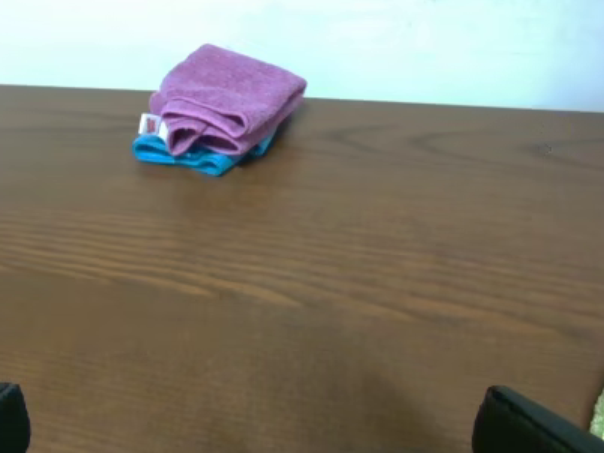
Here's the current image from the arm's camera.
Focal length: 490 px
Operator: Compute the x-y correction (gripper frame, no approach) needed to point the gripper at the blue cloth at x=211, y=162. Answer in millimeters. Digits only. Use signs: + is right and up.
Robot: (-34, -67)
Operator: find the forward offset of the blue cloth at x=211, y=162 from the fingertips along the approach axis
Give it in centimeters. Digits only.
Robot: 37.6
